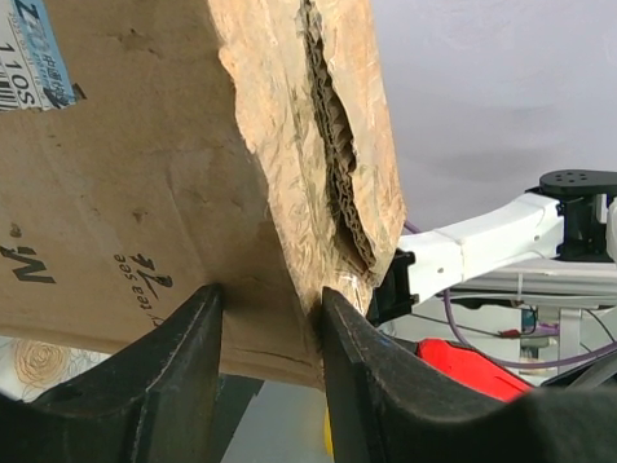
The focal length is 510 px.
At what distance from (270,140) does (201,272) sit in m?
0.047

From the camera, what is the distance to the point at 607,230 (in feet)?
1.736

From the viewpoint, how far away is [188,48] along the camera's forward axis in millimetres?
101

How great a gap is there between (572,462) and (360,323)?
7.9 centimetres

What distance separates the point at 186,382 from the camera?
9.2 cm

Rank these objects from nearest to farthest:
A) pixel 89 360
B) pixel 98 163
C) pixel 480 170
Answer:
pixel 98 163 → pixel 89 360 → pixel 480 170

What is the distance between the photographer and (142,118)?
115 mm

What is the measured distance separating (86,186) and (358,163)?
3.15 inches

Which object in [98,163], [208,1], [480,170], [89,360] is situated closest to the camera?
[208,1]

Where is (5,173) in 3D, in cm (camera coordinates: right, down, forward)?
(-9.2, -1.8, 14.8)

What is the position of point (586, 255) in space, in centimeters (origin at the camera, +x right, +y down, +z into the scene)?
(29.1, 2.5, 54.7)

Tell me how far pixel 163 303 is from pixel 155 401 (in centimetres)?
9.0

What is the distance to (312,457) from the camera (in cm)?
67.9

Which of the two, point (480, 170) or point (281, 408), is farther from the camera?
point (480, 170)

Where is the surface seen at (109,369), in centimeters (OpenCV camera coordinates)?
(-3.3, 2.3, 8.2)

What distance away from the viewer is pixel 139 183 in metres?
0.129

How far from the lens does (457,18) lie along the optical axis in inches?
24.20

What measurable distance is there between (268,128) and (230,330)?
0.222 feet

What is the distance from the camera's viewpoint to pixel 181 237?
5.32 inches

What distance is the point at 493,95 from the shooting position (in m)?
0.660

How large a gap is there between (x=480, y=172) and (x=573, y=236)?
0.679 feet

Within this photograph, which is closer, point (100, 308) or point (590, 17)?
point (100, 308)

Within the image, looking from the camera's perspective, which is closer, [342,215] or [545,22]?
[342,215]
